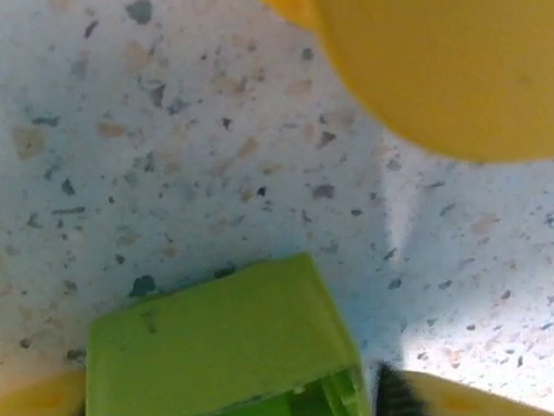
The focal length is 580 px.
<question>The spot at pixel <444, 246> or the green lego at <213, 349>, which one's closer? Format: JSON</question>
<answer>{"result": "green lego at <213, 349>"}</answer>
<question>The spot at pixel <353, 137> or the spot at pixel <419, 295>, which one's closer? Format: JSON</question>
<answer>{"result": "spot at pixel <353, 137>"}</answer>
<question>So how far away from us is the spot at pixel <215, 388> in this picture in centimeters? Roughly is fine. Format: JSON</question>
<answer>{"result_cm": 7}</answer>
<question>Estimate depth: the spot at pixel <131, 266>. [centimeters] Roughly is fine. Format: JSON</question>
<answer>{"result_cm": 8}</answer>
